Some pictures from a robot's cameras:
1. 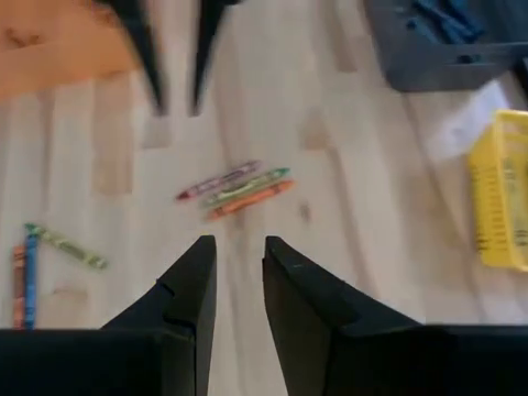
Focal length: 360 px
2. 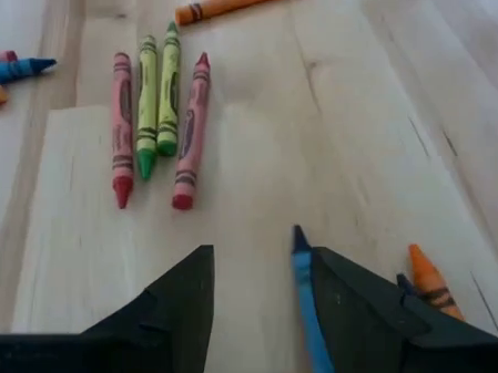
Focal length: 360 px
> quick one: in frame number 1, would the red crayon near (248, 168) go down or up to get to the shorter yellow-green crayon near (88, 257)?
down
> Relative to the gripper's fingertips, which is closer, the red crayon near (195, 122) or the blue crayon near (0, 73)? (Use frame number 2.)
red crayon
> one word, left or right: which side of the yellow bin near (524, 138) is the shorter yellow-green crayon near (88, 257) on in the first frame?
left
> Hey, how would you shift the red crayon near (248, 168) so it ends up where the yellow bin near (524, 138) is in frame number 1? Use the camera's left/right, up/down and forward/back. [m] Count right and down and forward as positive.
(0.277, -0.030, -0.017)
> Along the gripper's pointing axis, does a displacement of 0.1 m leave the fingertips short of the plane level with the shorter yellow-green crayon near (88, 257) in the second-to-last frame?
Yep
